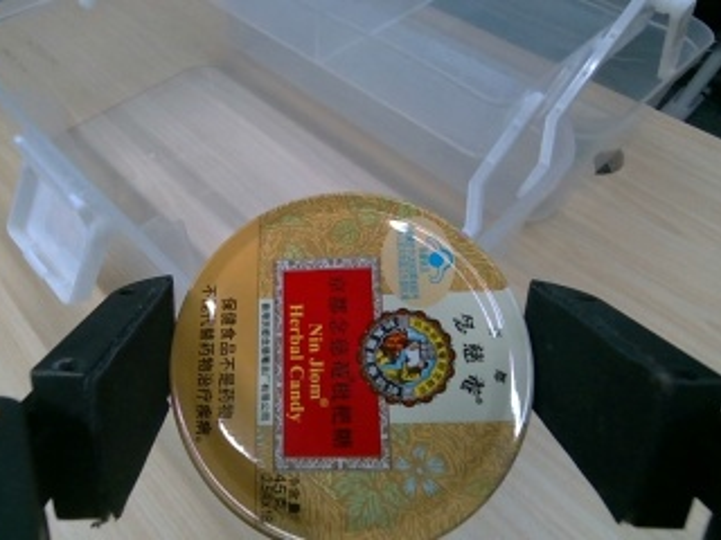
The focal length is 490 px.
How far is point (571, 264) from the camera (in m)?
0.306
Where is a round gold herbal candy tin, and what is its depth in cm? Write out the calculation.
Position in the image: (350, 365)
Edges: (172, 365), (530, 365)
Span in pixels = 530 - 172 = 358 px
Physical span ≈ 6.3 cm
Depth = focal length · physical span / span in pixels = 490 · 6.3 / 358 = 8.6 cm
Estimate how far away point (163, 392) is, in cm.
9.0
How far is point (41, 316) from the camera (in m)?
0.287
